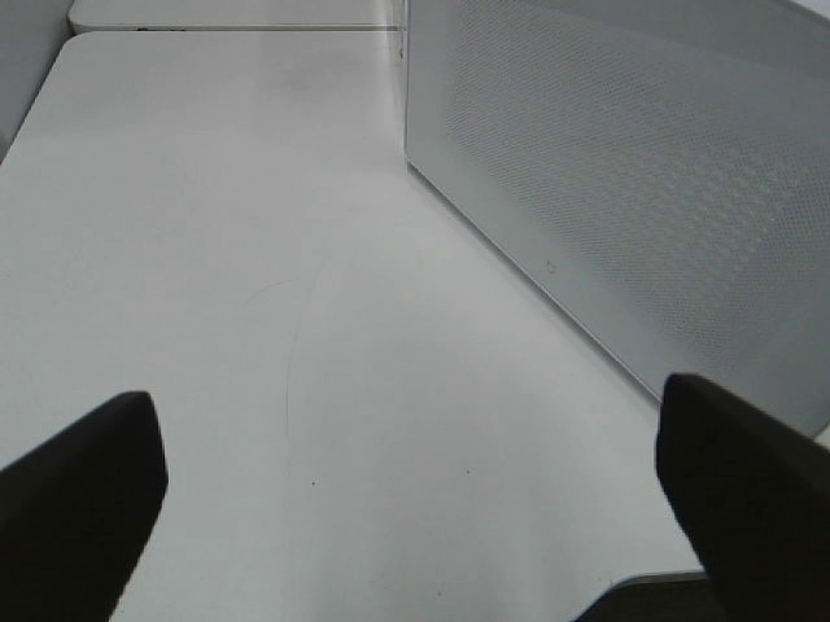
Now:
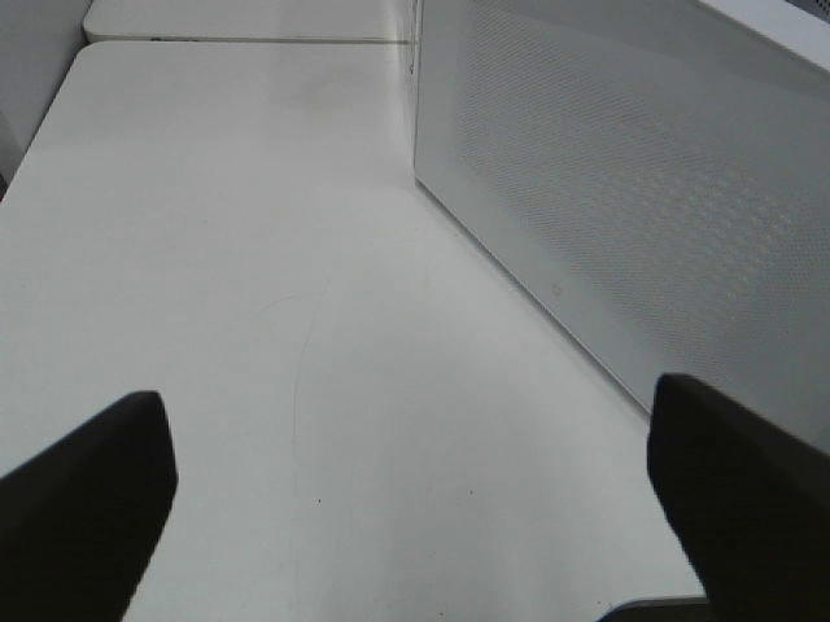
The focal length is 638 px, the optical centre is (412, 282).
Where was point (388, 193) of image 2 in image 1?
[380, 178]
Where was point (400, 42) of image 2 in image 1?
[389, 27]
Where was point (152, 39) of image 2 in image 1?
[139, 29]
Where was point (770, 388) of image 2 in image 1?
[770, 358]
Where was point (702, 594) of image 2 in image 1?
[703, 571]
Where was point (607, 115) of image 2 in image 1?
[600, 86]
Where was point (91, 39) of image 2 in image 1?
[77, 30]
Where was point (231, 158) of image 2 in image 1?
[220, 146]
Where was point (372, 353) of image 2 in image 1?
[367, 337]
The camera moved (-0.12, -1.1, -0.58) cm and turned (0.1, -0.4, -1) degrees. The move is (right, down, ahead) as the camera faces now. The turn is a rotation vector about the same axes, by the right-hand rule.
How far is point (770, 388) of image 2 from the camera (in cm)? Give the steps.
Same point in image 1: (770, 358)
Lens distortion: small
With the camera's turn undone = (770, 358) rotated by (-0.1, 0.4, 1) degrees = (775, 366)
Shift in y = 366 - 388 = -22 px
Pixels from centre = 366 - 282 = 84 px
Depth = (focal length × move down - pixels from centre × move ahead) / shift = (638 × (-1.1) - 84 × (-0.58)) / (-22) = (-701.8 - (-48.72)) / (-22) = -653.08 / (-22) = 29.7 cm
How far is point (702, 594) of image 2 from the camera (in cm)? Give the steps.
Same point in image 1: (703, 571)
Lens distortion: small
With the camera's turn undone = (703, 571) rotated by (-0.1, 0.4, 1) degrees = (704, 578)
Shift in y = 578 - 594 = -16 px
Pixels from centre = 578 - 282 = 296 px
Depth = (focal length × move down - pixels from centre × move ahead) / shift = (638 × (-1.1) - 296 × (-0.58)) / (-16) = (-701.8 - (-171.68)) / (-16) = -530.12 / (-16) = 33.1 cm
